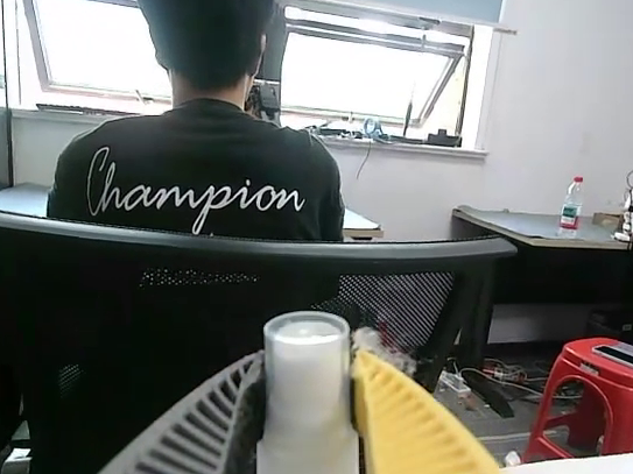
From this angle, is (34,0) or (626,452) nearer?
(626,452)

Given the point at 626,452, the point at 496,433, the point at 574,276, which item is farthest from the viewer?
the point at 574,276

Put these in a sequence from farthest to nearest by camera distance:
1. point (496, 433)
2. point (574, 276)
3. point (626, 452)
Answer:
point (574, 276) → point (496, 433) → point (626, 452)

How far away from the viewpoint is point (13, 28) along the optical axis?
190.6cm

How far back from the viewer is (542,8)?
7.539 ft

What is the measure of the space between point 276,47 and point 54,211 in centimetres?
152.6

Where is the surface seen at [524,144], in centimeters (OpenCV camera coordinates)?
(94.5, -41.8, 240.5)

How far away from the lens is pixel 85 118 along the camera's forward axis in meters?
2.030

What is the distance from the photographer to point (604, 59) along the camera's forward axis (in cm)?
242.4

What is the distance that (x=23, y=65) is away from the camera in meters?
1.987

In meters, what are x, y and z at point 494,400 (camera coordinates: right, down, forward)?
(0.739, 0.676, 2.156)

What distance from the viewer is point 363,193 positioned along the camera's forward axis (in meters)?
2.237

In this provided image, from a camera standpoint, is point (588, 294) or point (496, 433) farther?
point (588, 294)

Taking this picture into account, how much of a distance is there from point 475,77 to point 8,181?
1.930 m

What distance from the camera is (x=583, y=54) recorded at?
239.2 centimetres

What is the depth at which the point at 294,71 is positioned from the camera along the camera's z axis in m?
2.211

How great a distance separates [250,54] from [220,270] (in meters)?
0.450

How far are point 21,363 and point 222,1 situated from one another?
0.492 meters

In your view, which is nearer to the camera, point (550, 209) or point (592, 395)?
point (592, 395)

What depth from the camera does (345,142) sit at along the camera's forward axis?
7.139 feet

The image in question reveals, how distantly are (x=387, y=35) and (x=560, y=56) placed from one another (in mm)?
798

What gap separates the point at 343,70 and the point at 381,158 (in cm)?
40.9

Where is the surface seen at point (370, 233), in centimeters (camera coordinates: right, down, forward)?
(17.0, -1.1, 166.3)
